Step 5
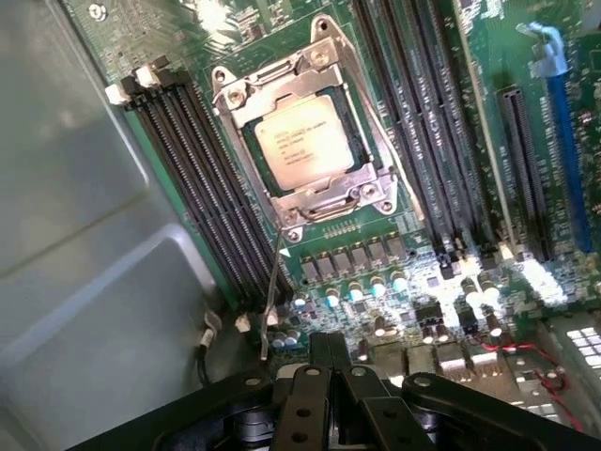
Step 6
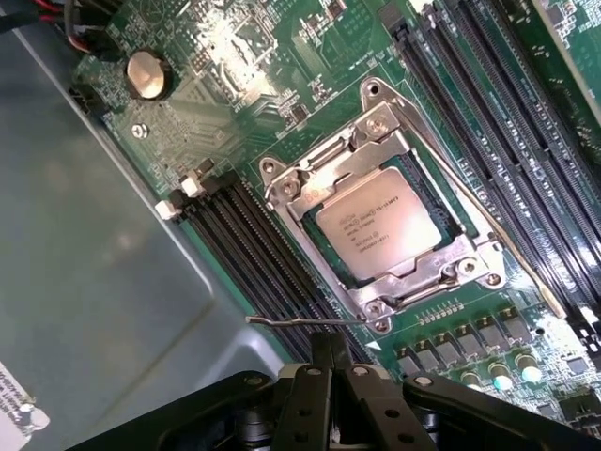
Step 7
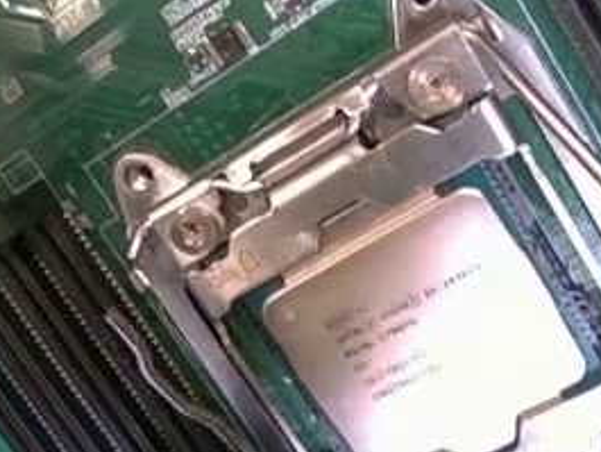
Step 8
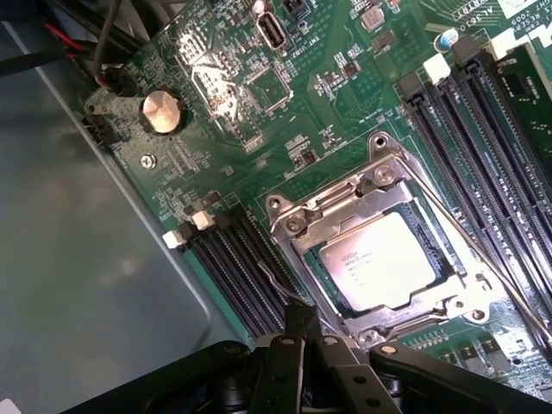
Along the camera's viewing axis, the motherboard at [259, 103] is 15.5 centimetres out.
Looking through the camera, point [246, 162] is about 16.5 centimetres away.
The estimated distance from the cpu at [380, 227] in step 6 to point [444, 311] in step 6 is 5.2 centimetres.
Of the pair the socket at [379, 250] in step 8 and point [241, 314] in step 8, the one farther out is point [241, 314] in step 8.
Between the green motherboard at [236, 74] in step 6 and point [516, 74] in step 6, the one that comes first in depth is point [516, 74] in step 6.
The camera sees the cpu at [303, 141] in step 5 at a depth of 18.6 centimetres.
